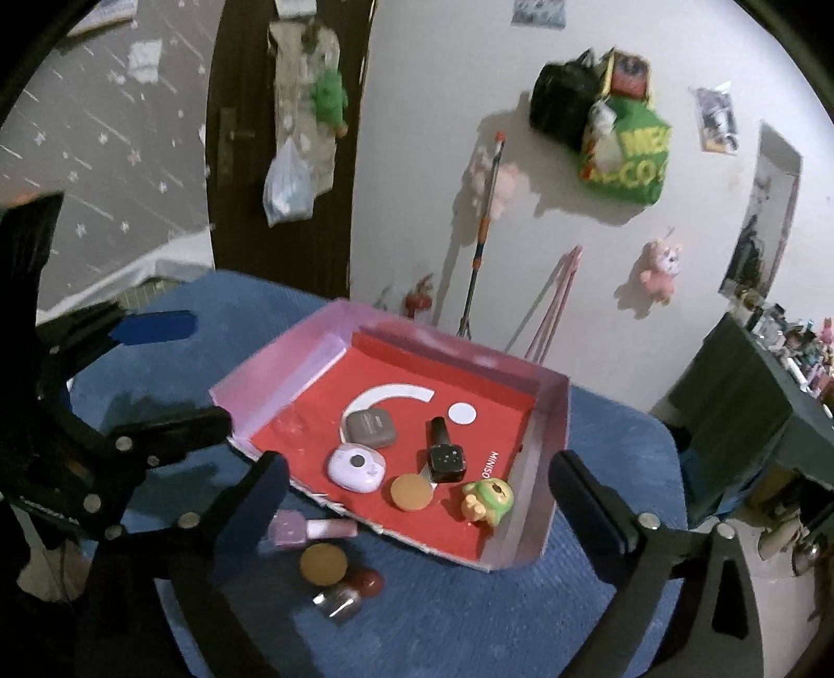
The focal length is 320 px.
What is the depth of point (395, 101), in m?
1.055
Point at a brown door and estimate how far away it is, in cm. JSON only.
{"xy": [249, 174], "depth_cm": 81.4}
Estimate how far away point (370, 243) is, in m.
1.521
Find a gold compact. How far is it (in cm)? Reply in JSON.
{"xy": [323, 564], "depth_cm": 20.7}
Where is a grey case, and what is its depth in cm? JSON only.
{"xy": [370, 428], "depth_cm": 31.9}
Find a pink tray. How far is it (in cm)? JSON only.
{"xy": [282, 376], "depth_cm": 35.5}
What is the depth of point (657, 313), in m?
1.088
